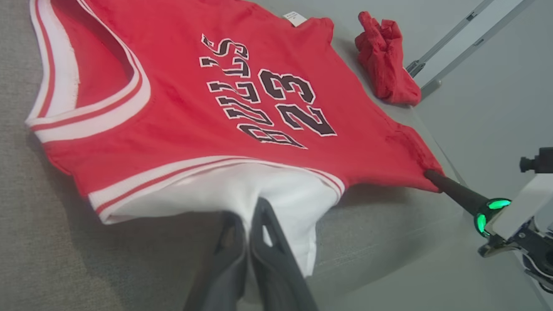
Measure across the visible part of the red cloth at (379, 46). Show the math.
Real span ≈ 16.0 cm
Endpoints: (368, 13), (398, 103)
Span in pixels = √((398 − 368)² + (103 − 13)²) = 95 px
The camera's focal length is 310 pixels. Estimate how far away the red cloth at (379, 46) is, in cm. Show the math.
Distance = focal length × real span ÷ span in pixels = 310 × 16.0 ÷ 95 = 52.2 cm
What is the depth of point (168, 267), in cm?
21.0
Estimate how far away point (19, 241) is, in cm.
16.6
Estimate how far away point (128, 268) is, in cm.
19.4
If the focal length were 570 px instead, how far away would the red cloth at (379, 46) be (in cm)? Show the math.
Distance = focal length × real span ÷ span in pixels = 570 × 16.0 ÷ 95 = 96.0 cm
